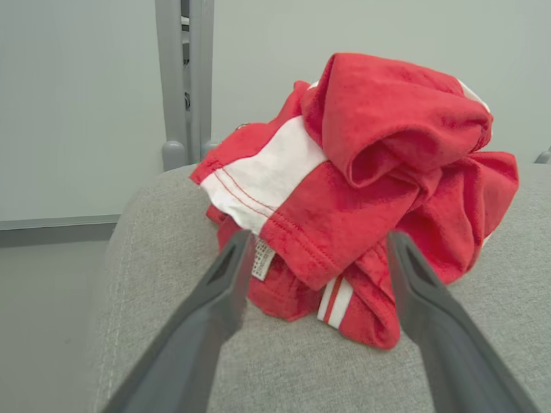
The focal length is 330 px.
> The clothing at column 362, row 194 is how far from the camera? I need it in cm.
around 17.3 centimetres
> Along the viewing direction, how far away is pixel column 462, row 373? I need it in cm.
around 5.9 centimetres
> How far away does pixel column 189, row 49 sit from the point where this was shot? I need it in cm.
around 53.4 centimetres
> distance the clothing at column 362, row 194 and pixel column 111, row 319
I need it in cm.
around 18.4 centimetres
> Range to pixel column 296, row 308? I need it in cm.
around 19.7 centimetres
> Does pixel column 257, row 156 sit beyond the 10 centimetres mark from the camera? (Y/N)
Y
